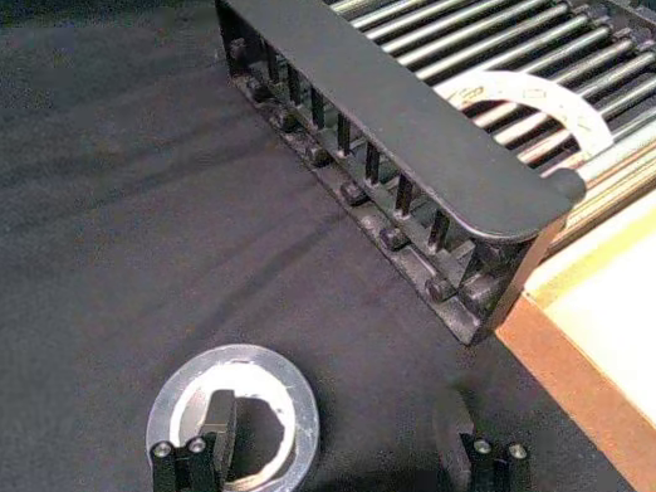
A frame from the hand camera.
Estimate how far from the lens the surface at (258,140) is.
Options: 0.144 m | 0.282 m
=> 0.282 m
For this image, determine the depth of the surface at (162,290).
Options: 0.434 m | 0.228 m
=> 0.228 m
I'd like to know which is nearer the camera: the surface at (544,159) or the surface at (571,256).
Options: the surface at (571,256) | the surface at (544,159)
=> the surface at (571,256)
